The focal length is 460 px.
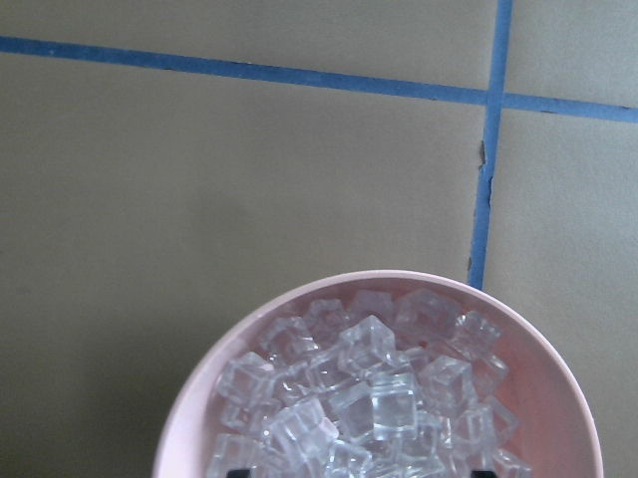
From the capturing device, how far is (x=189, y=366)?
299 mm

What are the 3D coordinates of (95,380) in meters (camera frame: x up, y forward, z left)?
(-0.093, 0.297, 0.145)

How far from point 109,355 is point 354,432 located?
0.167 metres

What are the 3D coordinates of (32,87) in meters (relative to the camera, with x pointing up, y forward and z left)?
(0.097, 0.296, 0.186)

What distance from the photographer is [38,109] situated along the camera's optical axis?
296 mm

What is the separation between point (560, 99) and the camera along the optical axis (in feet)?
1.013

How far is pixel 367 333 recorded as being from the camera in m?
0.231

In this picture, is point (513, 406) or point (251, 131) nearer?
point (513, 406)

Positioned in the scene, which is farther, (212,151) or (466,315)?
(212,151)

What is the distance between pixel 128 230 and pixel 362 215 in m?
0.152

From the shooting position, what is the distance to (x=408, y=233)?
0.305 meters

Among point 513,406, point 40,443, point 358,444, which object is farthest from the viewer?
point 40,443

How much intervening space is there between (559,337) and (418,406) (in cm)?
12.8

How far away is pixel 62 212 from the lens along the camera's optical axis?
297mm

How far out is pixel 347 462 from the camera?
0.230 metres

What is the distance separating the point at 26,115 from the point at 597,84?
0.377 m

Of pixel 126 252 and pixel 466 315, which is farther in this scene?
pixel 126 252

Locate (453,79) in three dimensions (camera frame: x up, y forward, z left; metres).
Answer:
(0.105, 0.306, -0.088)

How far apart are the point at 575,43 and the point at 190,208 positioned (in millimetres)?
280

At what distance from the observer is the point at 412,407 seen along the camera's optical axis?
21.7cm

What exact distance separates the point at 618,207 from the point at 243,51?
27.1cm

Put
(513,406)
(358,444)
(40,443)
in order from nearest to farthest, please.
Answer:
(358,444)
(513,406)
(40,443)

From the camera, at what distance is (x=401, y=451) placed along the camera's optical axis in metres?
0.239
